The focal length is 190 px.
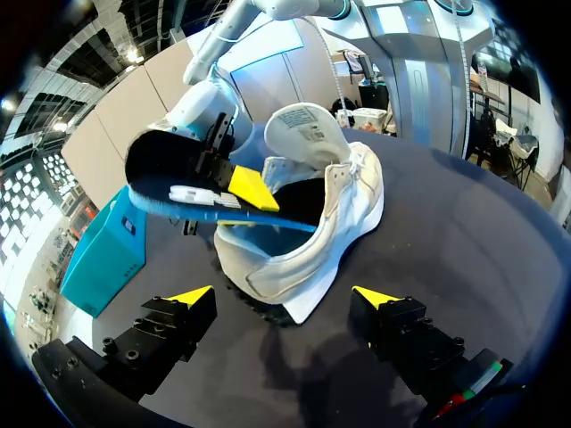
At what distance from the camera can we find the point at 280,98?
2.011 metres

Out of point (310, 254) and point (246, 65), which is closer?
point (310, 254)

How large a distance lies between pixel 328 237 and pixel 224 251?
8.6 centimetres

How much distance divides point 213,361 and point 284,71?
2.546 m

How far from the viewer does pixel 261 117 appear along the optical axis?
2.060m

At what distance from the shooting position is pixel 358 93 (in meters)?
2.209

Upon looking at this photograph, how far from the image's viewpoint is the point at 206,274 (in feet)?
0.904

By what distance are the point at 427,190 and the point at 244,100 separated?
2.175m

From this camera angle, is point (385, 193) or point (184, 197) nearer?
point (184, 197)

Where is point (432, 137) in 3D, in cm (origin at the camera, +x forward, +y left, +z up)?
(48.5, -54.4, 29.5)

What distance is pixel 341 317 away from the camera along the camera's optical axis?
0.560 feet

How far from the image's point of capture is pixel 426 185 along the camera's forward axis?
0.245 meters

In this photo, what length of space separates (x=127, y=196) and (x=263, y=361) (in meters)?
0.629

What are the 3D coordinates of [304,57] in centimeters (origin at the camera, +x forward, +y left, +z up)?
(176.3, -26.7, 206.9)

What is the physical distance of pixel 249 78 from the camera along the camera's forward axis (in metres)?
1.687

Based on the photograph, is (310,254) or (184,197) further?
(310,254)

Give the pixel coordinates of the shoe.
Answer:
[308, 242]

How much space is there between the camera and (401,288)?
166 mm
